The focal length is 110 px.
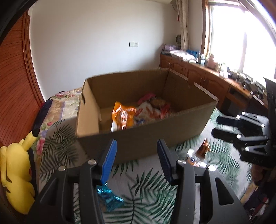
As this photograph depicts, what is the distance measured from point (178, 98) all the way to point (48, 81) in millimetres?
2137

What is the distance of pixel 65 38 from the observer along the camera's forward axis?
3.578 ft

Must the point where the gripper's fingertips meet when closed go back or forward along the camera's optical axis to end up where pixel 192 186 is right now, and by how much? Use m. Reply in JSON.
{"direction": "back", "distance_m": 0.081}

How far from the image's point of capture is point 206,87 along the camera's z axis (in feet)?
3.925

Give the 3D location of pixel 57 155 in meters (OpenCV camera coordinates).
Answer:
(-0.218, 0.112, 0.211)

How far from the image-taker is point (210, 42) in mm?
1191

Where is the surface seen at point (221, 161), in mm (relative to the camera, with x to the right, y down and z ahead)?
(230, 130, 198)

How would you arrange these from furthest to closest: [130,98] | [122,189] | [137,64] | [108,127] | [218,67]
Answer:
[137,64] > [218,67] > [130,98] > [108,127] > [122,189]

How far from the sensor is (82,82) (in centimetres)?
172.6

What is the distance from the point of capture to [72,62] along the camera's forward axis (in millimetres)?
1412

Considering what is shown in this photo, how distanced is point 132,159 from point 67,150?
0.589 ft

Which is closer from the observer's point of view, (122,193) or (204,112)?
(122,193)

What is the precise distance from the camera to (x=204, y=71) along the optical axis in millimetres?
1130

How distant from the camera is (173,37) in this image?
1.746 metres

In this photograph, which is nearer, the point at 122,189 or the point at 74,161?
the point at 122,189

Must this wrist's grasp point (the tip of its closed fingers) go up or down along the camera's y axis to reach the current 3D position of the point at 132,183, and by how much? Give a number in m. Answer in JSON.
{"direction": "down", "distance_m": 0.106}

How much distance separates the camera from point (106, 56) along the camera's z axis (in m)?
1.616

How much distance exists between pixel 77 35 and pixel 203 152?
2.030 meters

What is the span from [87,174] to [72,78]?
202.9 cm

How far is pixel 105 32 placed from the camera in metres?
1.331

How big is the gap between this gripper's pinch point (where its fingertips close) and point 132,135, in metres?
0.024

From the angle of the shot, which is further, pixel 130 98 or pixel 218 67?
pixel 218 67

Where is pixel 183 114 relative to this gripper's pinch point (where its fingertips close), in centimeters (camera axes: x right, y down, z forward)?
(7.7, -3.5, 3.4)

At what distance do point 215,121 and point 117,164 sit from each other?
0.366 meters

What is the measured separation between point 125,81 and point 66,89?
1888 mm

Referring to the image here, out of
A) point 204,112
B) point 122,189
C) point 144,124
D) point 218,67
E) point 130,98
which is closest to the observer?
point 144,124

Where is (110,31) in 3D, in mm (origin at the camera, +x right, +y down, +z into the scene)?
(-453, -1405, 1346)
